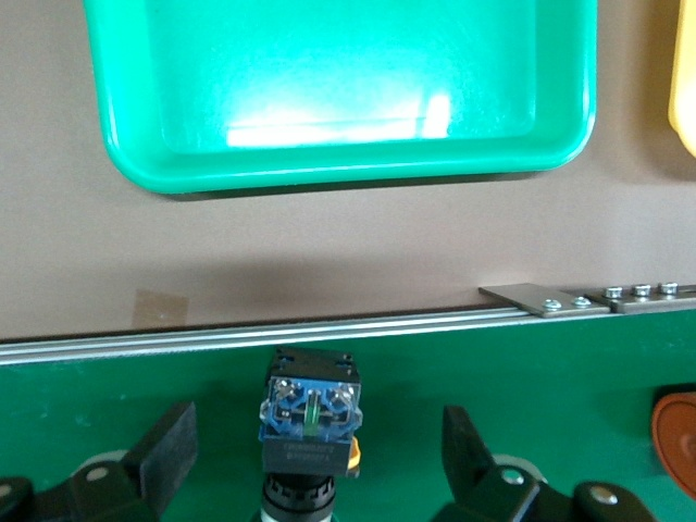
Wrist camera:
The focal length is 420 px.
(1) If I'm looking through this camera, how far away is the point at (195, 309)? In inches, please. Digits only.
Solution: 9.5
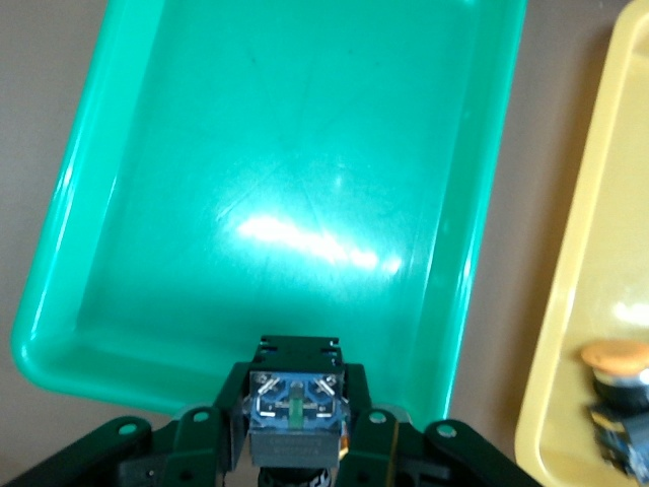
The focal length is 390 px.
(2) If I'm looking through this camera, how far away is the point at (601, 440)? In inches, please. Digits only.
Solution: 10.1
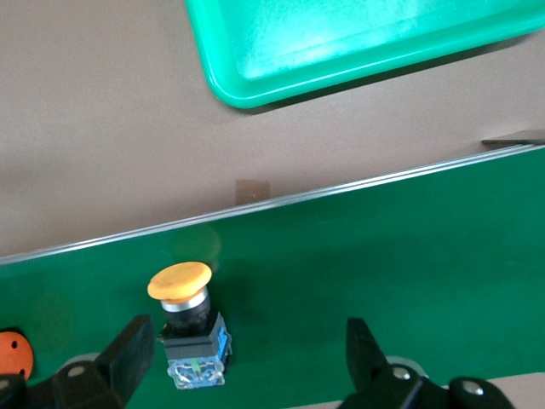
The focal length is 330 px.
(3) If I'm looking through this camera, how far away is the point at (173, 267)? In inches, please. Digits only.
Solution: 8.6
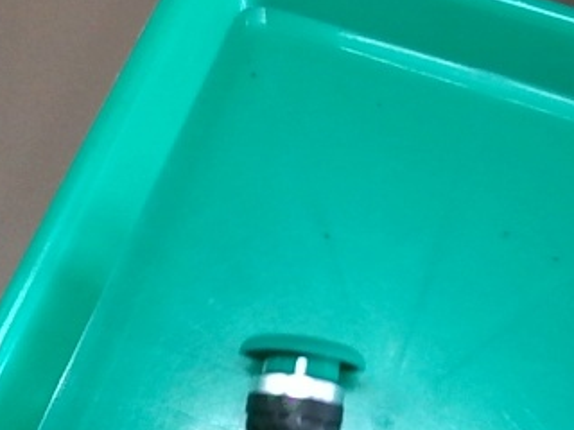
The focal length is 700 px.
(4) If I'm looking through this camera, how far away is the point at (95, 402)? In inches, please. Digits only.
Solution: 9.0
